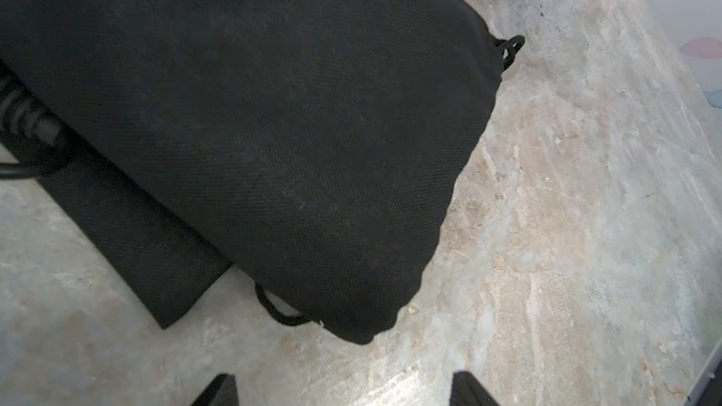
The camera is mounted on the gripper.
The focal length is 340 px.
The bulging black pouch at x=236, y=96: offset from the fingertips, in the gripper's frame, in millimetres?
The TCP reaches the bulging black pouch at x=236, y=96 after a tool-frame translation of 37 millimetres left, 64 millimetres up and 53 millimetres forward.
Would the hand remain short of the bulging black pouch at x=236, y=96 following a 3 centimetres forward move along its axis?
yes
